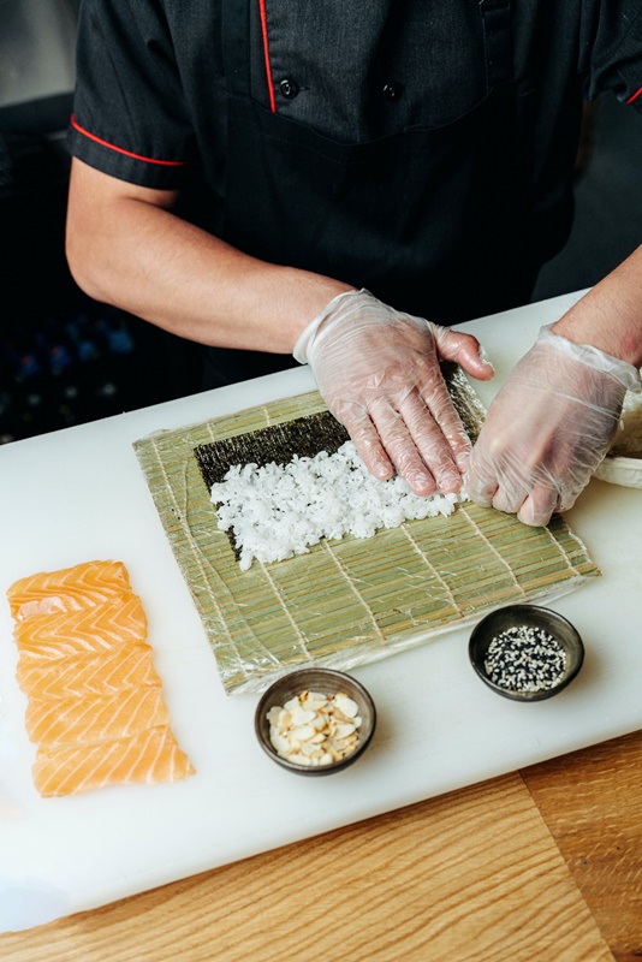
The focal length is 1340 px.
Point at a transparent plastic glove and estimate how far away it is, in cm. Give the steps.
Pixel: (392, 389)
Edge pixels: (334, 300), (459, 487)
Size in pixels = √((459 − 334)² + (487 − 300)²) = 225 px
Real size ≈ 17.4 cm
Distance = focal length × real size ÷ size in pixels = 1340 × 17.4 ÷ 225 = 103.6 cm
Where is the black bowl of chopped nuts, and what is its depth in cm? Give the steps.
Pixel: (315, 720)
Edge pixels: (254, 725), (375, 717)
Size in pixels = √((375 − 254)² + (725 − 717)²) = 121 px
Real size ≈ 7.6 cm
Distance = focal length × real size ÷ size in pixels = 1340 × 7.6 ÷ 121 = 84.2 cm
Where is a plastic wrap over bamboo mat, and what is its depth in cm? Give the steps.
Pixel: (344, 571)
Edge pixels: (164, 528), (578, 586)
Size in pixels = √((578 − 164)² + (586 − 528)²) = 418 px
Real size ≈ 29.6 cm
Distance = focal length × real size ÷ size in pixels = 1340 × 29.6 ÷ 418 = 94.9 cm
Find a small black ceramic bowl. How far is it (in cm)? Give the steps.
Pixel: (324, 688)
Edge pixels: (255, 713), (375, 713)
Size in pixels = 375 − 255 = 120 px
Real size ≈ 7.7 cm
Distance = focal length × real size ÷ size in pixels = 1340 × 7.7 ÷ 120 = 86.0 cm
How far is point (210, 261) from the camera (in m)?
1.097
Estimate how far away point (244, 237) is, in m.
1.173
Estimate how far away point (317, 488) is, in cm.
99.5
